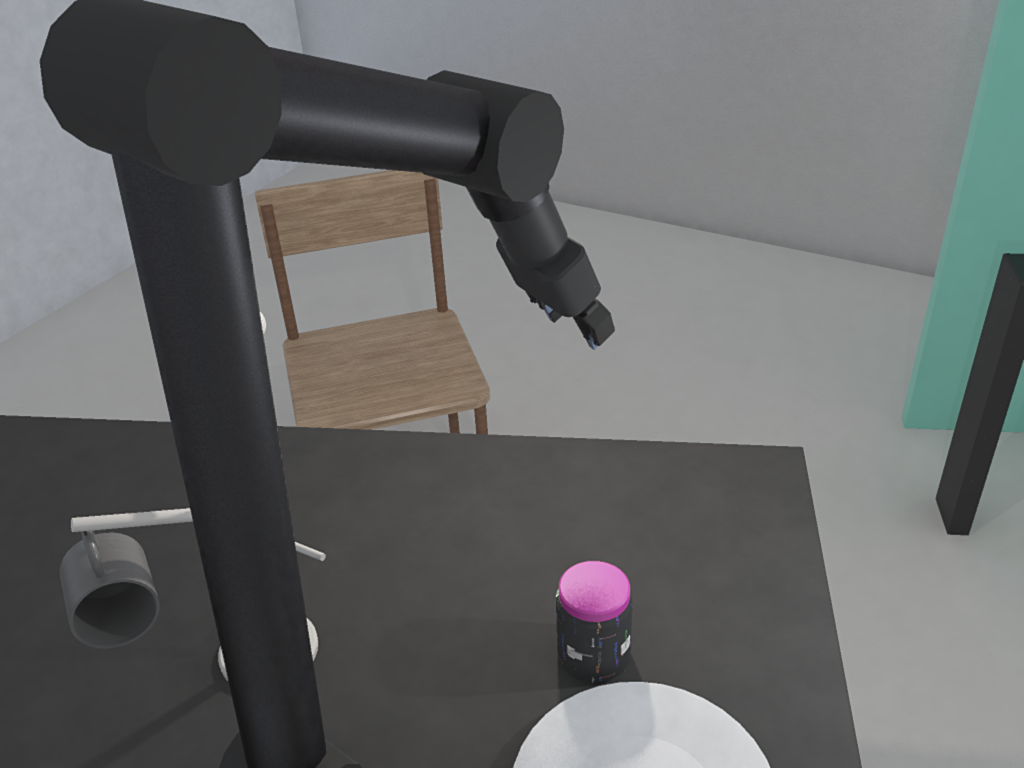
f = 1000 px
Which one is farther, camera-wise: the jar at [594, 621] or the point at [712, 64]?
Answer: the point at [712, 64]
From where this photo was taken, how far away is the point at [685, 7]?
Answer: approx. 338.2 centimetres
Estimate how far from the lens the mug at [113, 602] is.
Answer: approx. 104.3 centimetres
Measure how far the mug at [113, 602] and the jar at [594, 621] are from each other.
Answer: approx. 50.4 centimetres
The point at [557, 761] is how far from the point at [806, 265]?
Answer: approx. 285.6 centimetres
